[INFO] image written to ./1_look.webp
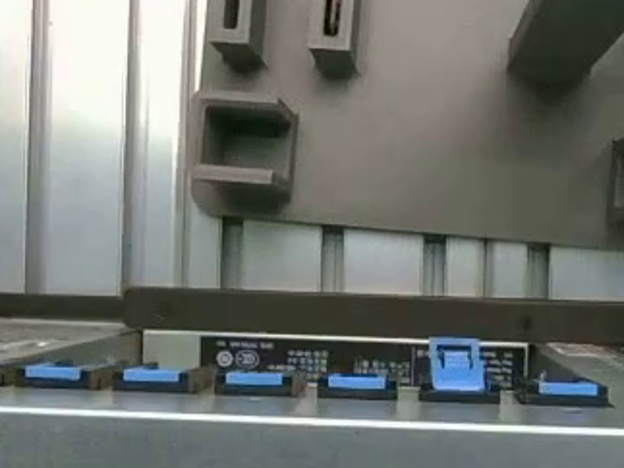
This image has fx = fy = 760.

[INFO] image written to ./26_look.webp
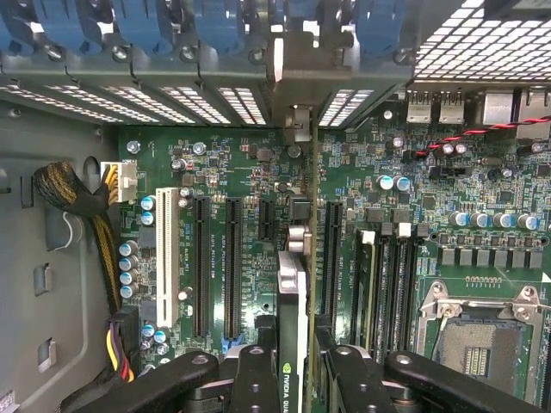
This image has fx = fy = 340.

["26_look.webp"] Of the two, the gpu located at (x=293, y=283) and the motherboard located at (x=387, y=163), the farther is the motherboard.
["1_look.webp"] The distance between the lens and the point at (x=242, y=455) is 0.128 metres.
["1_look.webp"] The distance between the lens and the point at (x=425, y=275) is 0.293 metres.
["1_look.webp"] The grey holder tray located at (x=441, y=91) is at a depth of 0.292 metres.
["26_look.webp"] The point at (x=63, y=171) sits 0.150 metres from the camera.
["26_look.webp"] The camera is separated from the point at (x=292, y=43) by 0.097 metres.
